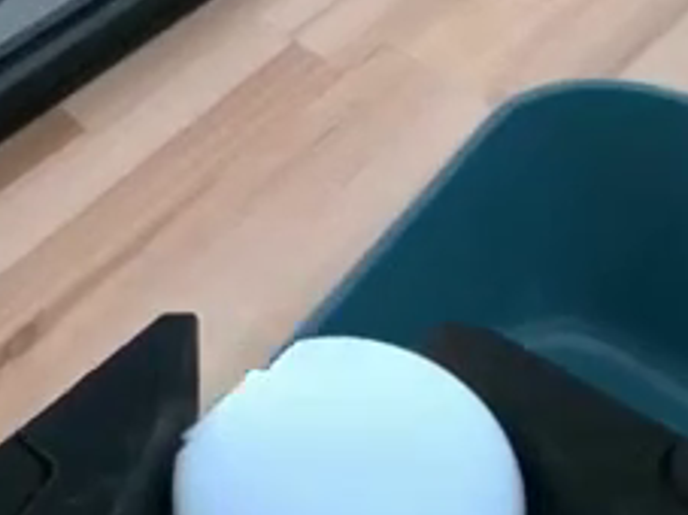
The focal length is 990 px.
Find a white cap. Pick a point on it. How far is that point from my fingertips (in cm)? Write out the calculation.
Where the fingertips would meet: pixel (320, 368), depth ≈ 11.0 cm
White cap: pixel (347, 471), depth ≈ 7.4 cm
Ahead = object depth - fingertip depth = 7.4 - 11.0 = -3.6 cm
Right of the fingertips ≈ -0.1 cm
Down from the fingertips ≈ 0.2 cm
Total distance = sqrt(ahead^2 + right^2 + down^2) = sqrt((-3.6)^2 + (-0.1)^2 + 0.2^2) = 3.6 cm
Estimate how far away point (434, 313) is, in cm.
22.5
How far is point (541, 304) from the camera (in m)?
0.259
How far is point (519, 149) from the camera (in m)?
0.216
